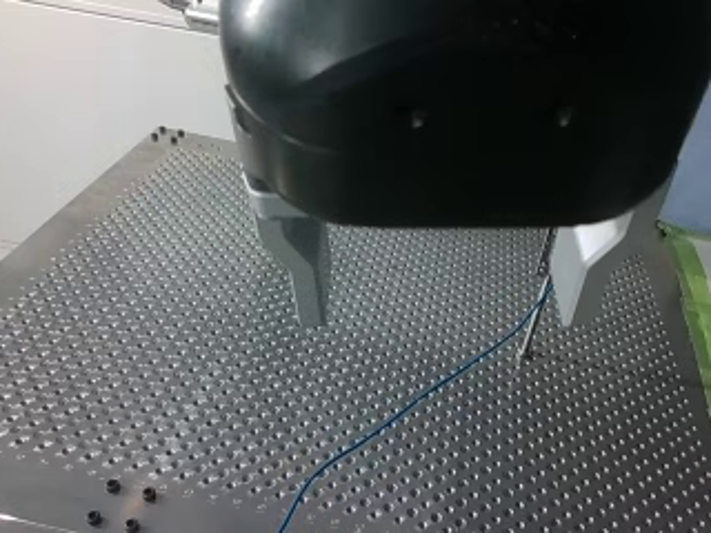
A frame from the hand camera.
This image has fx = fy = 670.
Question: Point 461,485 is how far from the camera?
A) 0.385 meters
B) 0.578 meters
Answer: B)

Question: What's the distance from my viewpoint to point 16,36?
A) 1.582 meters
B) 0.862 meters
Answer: A)

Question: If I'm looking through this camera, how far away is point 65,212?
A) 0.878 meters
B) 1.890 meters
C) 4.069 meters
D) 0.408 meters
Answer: A)

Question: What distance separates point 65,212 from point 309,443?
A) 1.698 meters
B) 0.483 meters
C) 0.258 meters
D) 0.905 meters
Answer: B)

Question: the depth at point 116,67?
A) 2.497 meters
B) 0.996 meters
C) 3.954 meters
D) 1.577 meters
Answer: D)

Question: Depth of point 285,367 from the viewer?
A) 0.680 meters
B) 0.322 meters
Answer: A)

